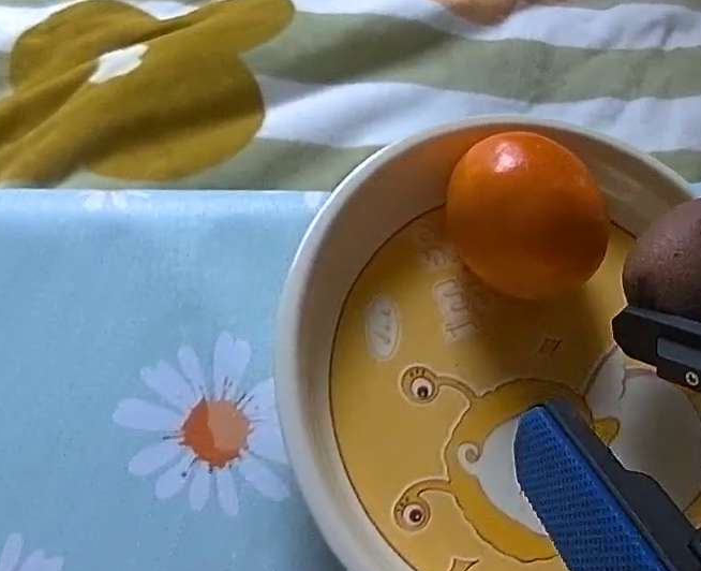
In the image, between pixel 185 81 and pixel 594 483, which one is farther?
pixel 185 81

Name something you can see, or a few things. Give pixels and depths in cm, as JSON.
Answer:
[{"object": "blue daisy cloth", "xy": [54, 326], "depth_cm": 21.1}, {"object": "orange", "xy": [527, 214], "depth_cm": 20.4}, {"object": "bowl", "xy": [311, 369], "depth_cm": 19.8}]

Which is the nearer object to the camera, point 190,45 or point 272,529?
point 272,529

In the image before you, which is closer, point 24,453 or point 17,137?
point 24,453

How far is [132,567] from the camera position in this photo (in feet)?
0.593

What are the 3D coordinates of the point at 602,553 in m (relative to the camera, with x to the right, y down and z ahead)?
(0.039, 0.040, 0.088)

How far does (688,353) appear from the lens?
0.178 m

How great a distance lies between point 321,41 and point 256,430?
40.5cm

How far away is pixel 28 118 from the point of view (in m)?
0.472

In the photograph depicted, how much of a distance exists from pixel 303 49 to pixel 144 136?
15.4 centimetres

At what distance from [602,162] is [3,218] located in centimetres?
23.9

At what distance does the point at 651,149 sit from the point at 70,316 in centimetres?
53.2

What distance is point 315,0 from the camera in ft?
1.813

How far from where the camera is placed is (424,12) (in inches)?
22.65

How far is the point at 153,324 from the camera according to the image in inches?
8.65

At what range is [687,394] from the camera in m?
0.235

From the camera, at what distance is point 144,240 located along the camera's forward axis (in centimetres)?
23.4

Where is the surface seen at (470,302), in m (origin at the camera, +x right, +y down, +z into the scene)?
(0.043, 0.006, 0.238)
